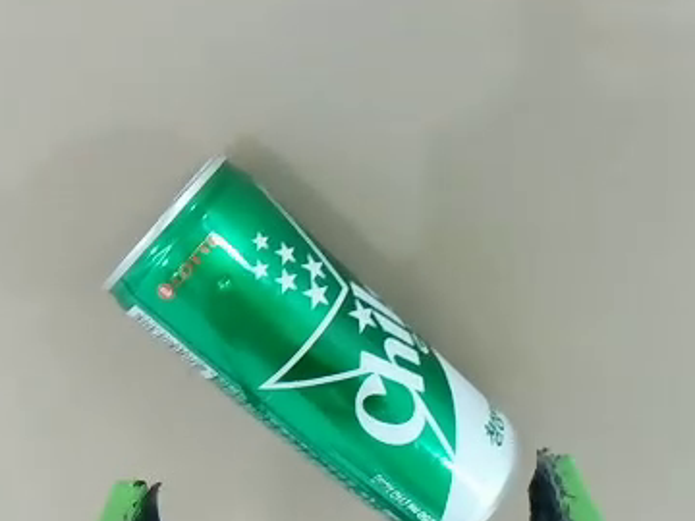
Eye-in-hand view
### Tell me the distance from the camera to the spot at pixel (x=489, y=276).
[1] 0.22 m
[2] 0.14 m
1

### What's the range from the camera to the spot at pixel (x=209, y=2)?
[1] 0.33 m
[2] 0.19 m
2

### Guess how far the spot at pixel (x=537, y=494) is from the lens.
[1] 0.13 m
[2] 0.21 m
1

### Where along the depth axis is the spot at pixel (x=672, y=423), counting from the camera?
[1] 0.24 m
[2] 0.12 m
1

